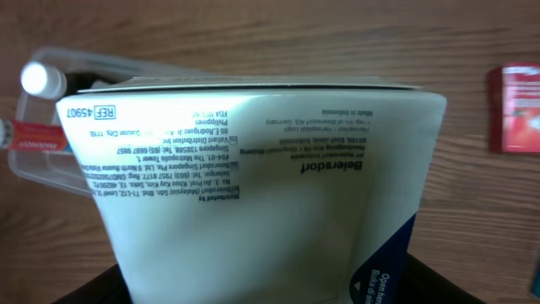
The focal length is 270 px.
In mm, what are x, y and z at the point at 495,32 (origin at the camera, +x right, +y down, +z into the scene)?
(247, -128, 294)

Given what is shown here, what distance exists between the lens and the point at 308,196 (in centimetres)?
6.5

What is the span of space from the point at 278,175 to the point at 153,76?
1.148 feet

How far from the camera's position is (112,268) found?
0.225ft

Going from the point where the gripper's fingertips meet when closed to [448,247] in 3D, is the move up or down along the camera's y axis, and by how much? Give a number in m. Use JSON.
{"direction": "down", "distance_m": 0.069}

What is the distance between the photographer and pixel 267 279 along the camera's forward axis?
0.237 ft

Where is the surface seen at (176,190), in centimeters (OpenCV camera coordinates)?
(-2.1, 0.9, 6.2)

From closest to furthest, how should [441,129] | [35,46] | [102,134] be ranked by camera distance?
1. [102,134]
2. [441,129]
3. [35,46]

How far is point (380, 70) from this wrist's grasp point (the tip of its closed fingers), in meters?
0.28

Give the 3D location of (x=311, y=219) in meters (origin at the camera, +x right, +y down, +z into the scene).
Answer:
(0.011, 0.017, 0.067)

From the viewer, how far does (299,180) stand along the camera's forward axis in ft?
0.21

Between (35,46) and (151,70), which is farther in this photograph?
(35,46)

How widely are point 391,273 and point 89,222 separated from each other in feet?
1.33

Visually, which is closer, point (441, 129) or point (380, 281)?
point (380, 281)

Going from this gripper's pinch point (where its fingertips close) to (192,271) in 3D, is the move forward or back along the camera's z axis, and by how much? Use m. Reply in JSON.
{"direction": "back", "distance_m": 0.025}

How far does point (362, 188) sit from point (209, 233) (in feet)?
0.12

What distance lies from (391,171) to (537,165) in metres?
0.33

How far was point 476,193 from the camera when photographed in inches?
11.42

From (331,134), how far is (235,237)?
3.4 centimetres

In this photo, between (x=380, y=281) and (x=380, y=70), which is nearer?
(x=380, y=281)

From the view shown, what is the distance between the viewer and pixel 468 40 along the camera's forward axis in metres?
0.30

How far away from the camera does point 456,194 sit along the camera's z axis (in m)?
0.29

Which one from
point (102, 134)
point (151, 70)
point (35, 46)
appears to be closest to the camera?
point (102, 134)

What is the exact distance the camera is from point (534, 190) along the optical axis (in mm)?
281

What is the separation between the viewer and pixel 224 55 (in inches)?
13.55

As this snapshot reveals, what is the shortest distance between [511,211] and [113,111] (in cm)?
37.4

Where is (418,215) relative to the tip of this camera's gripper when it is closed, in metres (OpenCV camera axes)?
(0.166, 0.037, 0.205)
